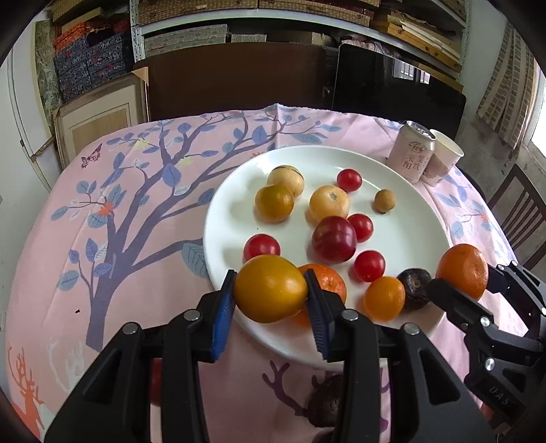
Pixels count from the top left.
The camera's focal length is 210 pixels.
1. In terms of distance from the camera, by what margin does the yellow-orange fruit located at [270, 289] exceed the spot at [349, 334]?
2.5 cm
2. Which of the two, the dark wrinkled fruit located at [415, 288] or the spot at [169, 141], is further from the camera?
the spot at [169, 141]
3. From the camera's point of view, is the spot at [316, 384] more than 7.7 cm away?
yes
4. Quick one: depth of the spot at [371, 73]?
179.0 cm
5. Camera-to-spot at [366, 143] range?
34.1 cm
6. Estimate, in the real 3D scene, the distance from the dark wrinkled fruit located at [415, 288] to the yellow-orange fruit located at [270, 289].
13.6 cm
